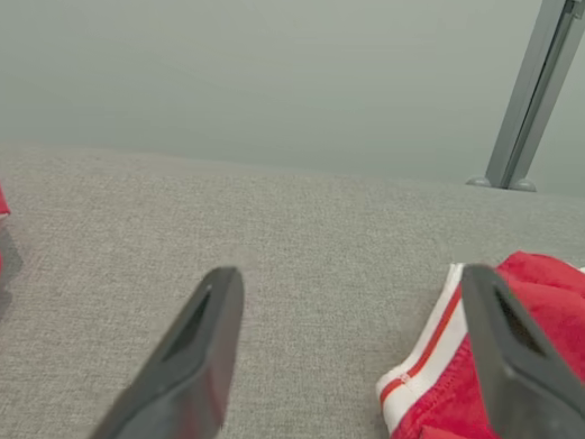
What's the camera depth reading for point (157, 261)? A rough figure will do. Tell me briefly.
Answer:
Close to 13in.
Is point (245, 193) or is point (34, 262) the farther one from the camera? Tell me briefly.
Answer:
Point (245, 193) is farther.
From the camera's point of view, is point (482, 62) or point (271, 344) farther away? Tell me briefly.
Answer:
It would be point (482, 62).
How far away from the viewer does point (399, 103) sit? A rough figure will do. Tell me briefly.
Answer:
Around 28in.
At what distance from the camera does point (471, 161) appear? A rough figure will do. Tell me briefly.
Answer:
I'd estimate 30in.
